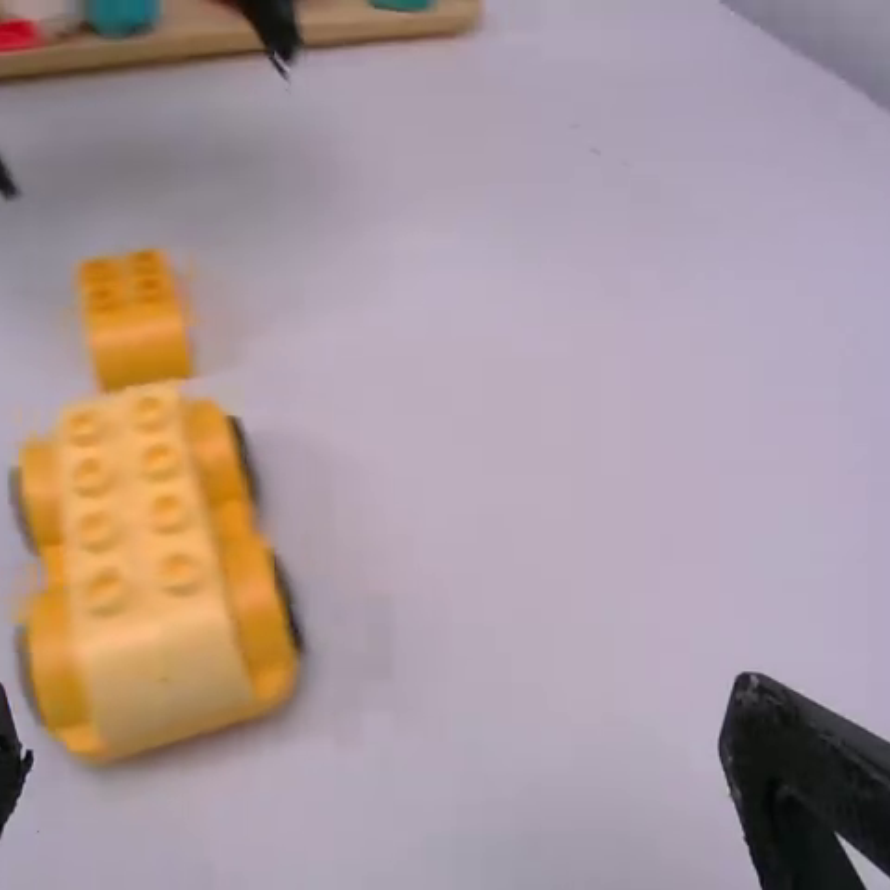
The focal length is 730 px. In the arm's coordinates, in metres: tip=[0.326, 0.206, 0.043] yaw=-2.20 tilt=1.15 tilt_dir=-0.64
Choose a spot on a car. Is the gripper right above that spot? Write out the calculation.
Car: pixel (151, 573)
Going straight down, the gripper lands at: (361, 856)
Offset right in the image: about -0.046 m
Offset up in the image: about 0.047 m
Image right, in the arm's axes = (cos(yaw), sin(yaw)) = (cos(-2.20), sin(-2.20)) = (-0.589, -0.808)
Image up, in the arm's axes = (-sin(yaw), cos(yaw)) = (0.808, -0.589)
Move = offset right * image right + offset up * image up = -0.046 * (-0.589, -0.808) + 0.047 * (0.808, -0.589) = (0.065, 0.009) m
Target = tip + move = (0.326, 0.206) + (0.065, 0.009) = (0.391, 0.215) m
Length of the move = sqrt(0.065^2 + 0.009^2) = 0.066 m
Lined up (within 0.02 m)? 0.066 >= 0.02, so no
